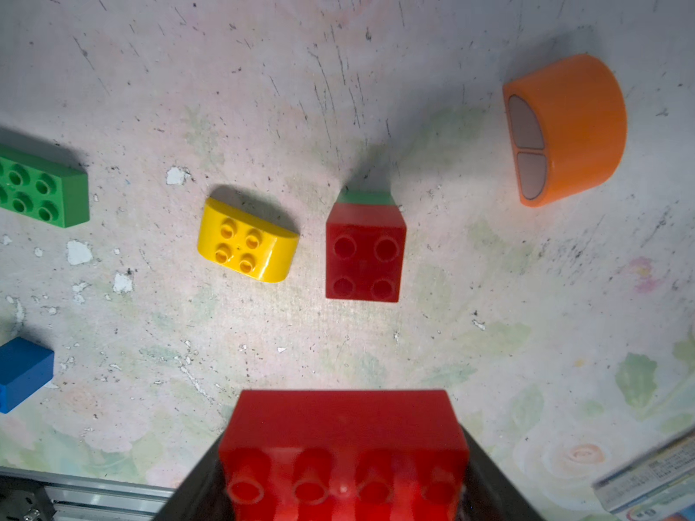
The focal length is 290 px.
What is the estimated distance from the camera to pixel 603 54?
16.1 centimetres

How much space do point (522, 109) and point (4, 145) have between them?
1.027ft

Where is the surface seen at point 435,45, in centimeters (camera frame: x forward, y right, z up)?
(16.2, 4.7, 10.6)

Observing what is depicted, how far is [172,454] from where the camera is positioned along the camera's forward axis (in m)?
0.279

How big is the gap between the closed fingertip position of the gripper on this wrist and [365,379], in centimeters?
15.0

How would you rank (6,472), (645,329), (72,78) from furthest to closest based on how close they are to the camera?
(6,472), (645,329), (72,78)

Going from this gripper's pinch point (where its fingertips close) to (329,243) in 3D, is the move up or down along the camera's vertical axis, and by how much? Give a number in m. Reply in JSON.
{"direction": "up", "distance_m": 0.059}

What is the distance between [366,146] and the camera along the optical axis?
179mm

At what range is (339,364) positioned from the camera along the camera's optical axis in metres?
0.233

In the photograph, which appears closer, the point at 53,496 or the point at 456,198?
the point at 456,198

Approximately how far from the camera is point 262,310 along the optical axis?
0.722ft

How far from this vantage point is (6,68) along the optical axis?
172 mm

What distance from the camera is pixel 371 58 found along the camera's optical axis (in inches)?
6.48

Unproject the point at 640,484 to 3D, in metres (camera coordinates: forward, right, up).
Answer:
(0.246, 0.241, -0.173)

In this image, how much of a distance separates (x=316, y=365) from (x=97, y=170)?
0.201m

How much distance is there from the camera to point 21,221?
8.03 inches

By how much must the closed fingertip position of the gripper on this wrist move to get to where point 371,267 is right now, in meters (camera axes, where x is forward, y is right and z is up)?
(0.025, 0.013, 0.050)

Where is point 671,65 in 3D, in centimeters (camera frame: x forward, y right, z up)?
(16.1, 16.7, 9.4)

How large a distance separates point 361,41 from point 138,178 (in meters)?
0.160

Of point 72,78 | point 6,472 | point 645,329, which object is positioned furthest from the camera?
point 6,472

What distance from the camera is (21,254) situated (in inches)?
8.38

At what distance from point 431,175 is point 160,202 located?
0.180 meters

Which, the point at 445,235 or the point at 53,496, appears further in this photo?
the point at 53,496

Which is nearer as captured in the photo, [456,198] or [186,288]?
[456,198]

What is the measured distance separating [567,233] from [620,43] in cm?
9.4

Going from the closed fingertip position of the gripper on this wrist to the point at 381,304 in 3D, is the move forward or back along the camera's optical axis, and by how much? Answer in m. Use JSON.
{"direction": "forward", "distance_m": 0.120}

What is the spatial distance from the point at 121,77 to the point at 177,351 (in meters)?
0.184
